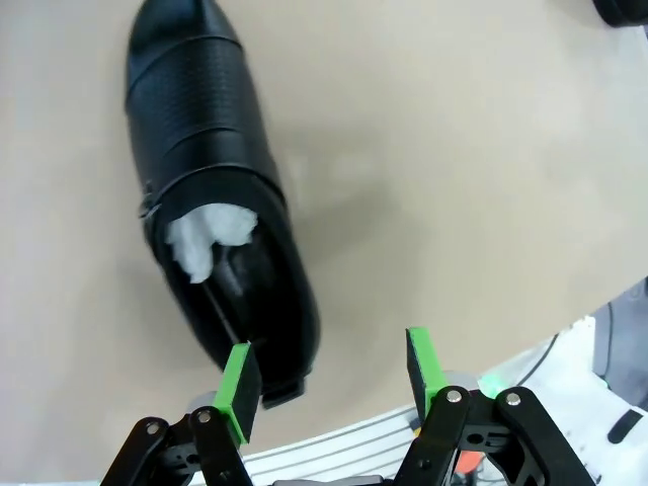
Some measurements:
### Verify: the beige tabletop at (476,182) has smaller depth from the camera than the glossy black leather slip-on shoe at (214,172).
no

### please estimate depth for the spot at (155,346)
25.7 cm

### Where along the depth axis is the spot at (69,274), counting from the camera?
23.6 cm

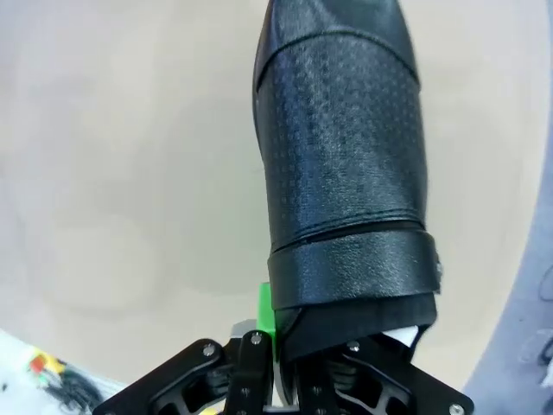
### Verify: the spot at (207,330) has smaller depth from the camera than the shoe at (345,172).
no

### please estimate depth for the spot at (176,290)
31.4 cm

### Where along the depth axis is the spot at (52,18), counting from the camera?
23.3 cm

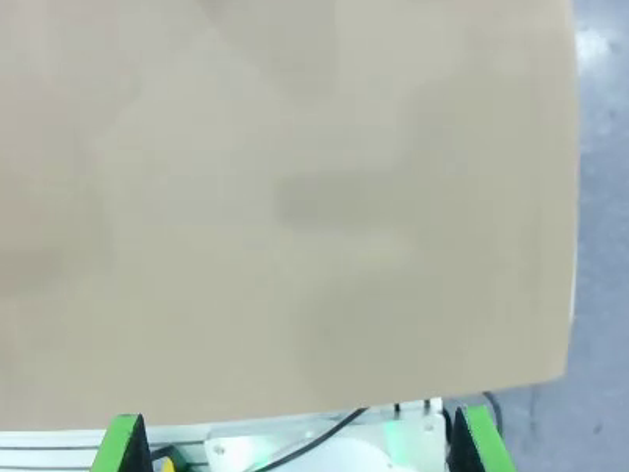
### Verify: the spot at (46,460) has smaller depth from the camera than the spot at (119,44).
no

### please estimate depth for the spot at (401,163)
32.1 cm

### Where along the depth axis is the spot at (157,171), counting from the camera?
31.9 cm

